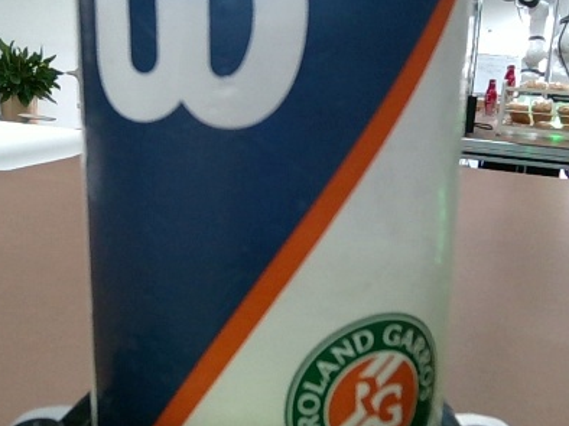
Question: In end-effector terms, how much left/right and up/down until the tool tip points at the can at x=276, y=176?
(A) 0.6 cm right; 7.1 cm down
(B) 0.6 cm right; 7.1 cm up
Answer: B

